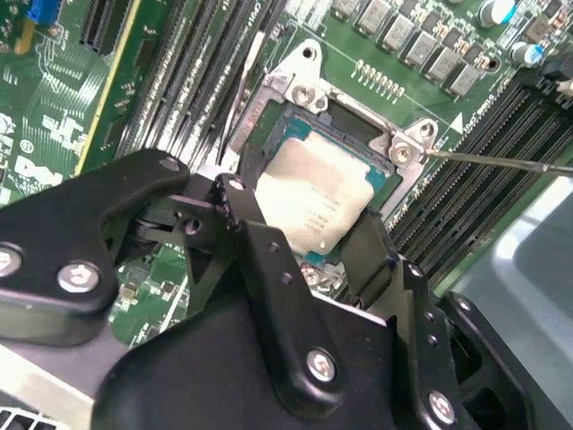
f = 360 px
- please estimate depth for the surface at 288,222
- It's roughly 5.8 inches from the lens.
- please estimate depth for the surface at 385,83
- It's roughly 5.4 inches from the lens.
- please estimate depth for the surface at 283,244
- It's roughly 3.5 inches from the lens.
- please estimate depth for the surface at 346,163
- It's roughly 5.5 inches from the lens.
